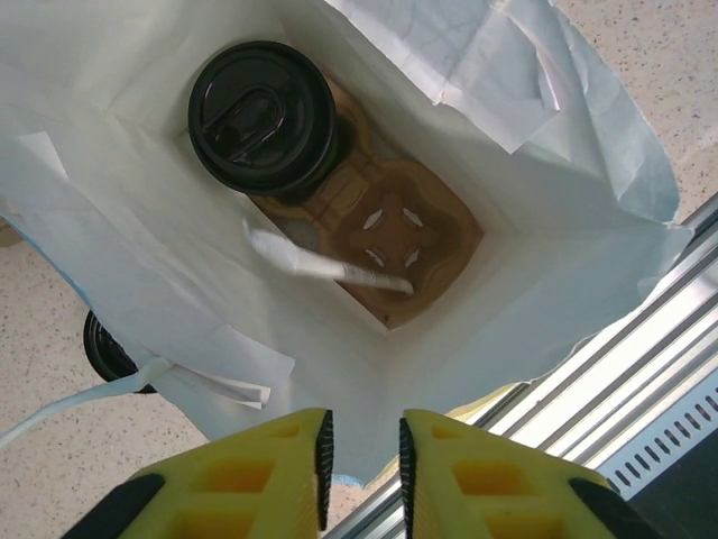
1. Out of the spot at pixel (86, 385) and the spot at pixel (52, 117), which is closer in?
The spot at pixel (52, 117)
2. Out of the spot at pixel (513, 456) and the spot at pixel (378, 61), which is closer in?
The spot at pixel (513, 456)
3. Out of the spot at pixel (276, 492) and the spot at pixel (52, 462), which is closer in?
The spot at pixel (276, 492)
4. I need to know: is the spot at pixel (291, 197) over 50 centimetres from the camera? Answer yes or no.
No
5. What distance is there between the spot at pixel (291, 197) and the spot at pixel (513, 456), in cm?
29.0 centimetres
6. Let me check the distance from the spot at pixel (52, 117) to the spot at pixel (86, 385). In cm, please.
30.3 centimetres
